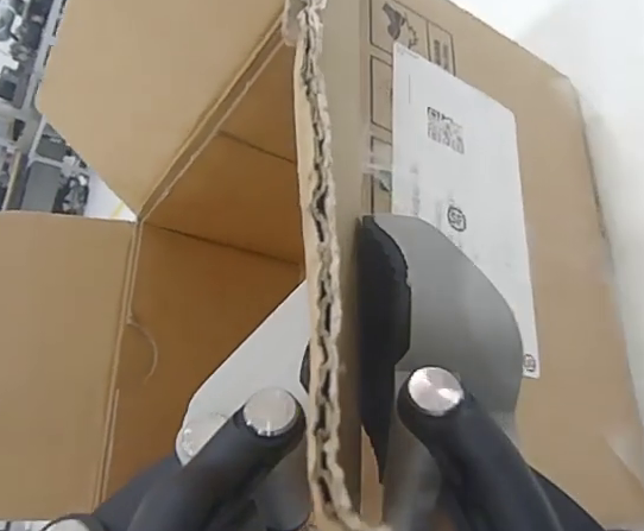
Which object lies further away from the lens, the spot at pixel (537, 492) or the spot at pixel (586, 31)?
The spot at pixel (586, 31).
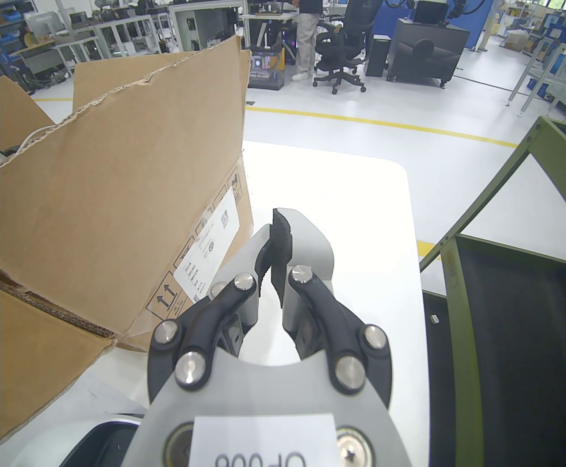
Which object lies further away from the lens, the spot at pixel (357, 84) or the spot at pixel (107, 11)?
The spot at pixel (107, 11).
